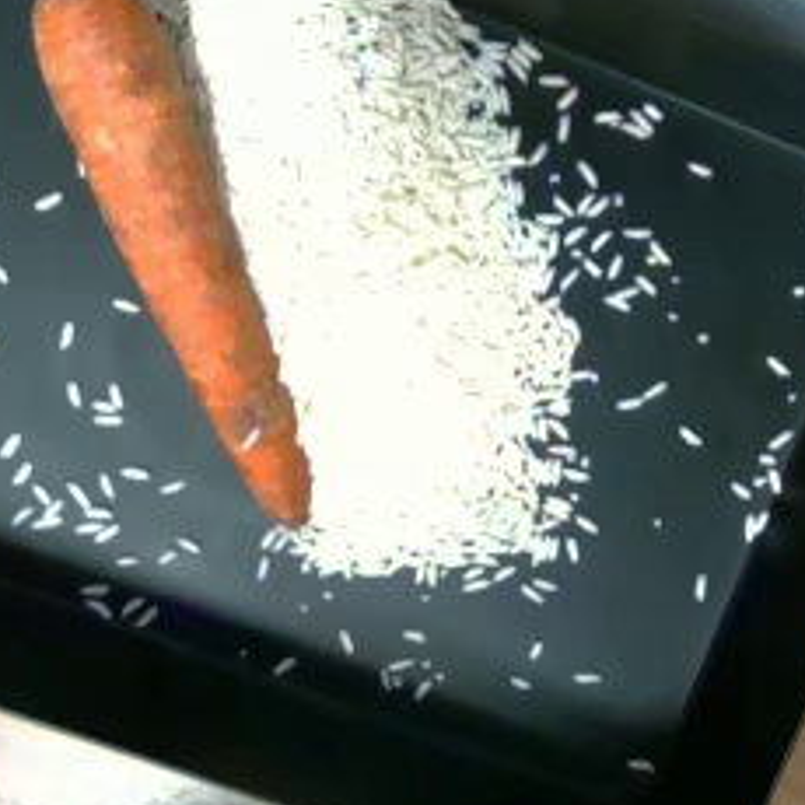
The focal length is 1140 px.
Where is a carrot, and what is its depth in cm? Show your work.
Pixel: (113, 71)
Opposite edges: (135, 270), (237, 231)
Apparent size = √((237 − 135)² + (270 − 231)²) = 109 px
Physical size ≈ 2.4 cm
Depth = focal length × physical size ÷ apparent size = 1140 × 2.4 ÷ 109 = 25.1 cm
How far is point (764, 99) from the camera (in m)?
0.264
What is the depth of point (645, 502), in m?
0.281
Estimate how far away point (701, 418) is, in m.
0.280
